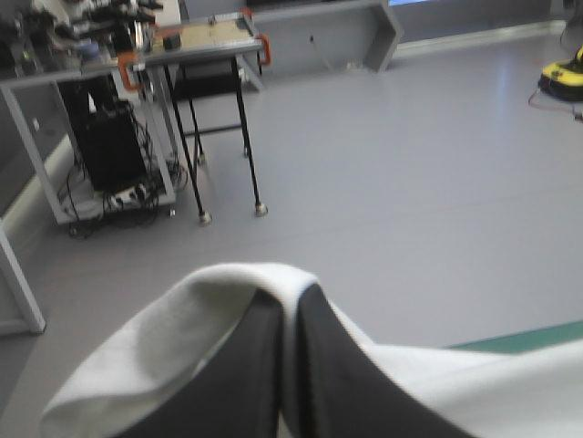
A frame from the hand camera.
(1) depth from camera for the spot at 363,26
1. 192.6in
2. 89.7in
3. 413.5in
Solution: 1
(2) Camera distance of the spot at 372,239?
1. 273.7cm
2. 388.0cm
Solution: 1
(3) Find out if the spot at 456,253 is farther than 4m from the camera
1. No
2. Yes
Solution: 1
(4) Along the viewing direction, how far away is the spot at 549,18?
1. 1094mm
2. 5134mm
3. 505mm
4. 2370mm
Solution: 2
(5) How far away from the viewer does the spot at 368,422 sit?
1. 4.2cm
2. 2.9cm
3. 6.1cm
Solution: 3
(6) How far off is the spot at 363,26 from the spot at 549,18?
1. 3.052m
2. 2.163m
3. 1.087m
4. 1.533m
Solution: 2
